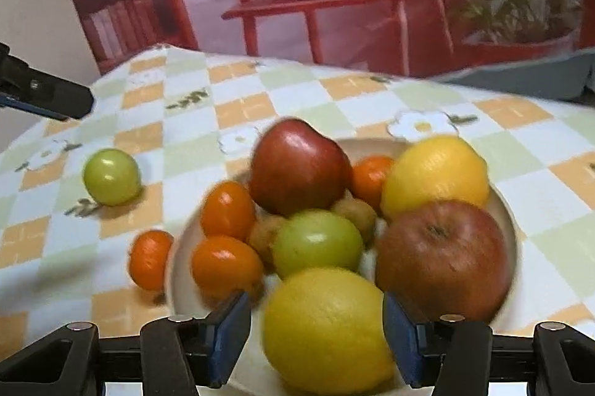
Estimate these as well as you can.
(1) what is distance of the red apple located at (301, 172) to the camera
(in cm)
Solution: Close to 26.0 cm.
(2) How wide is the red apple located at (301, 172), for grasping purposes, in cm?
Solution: 5.9 cm
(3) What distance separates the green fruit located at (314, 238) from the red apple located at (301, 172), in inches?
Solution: Just about 1.9 in.
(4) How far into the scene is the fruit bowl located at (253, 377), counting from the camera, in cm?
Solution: Roughly 20.2 cm.
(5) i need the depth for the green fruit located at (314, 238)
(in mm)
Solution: I'd say 227 mm.
